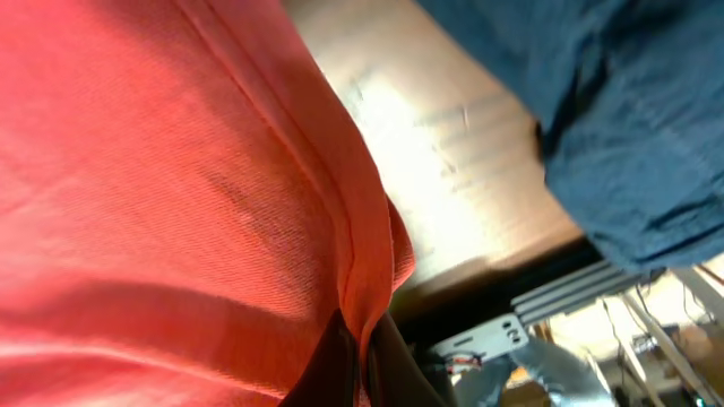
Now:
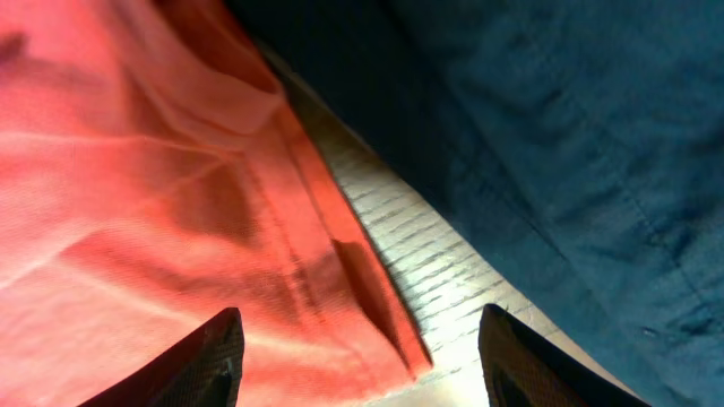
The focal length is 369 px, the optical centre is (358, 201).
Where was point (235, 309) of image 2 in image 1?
on the gripper
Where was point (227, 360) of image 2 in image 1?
on the gripper
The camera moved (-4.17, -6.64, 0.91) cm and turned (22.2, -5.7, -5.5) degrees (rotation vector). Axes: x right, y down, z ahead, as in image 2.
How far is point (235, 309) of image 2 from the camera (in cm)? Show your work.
In image 1: it moves with the camera, so can't triangulate
Depth: about 9.3 cm
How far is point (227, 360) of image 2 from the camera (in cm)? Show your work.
In image 1: it moves with the camera, so can't triangulate
Depth: about 8.4 cm
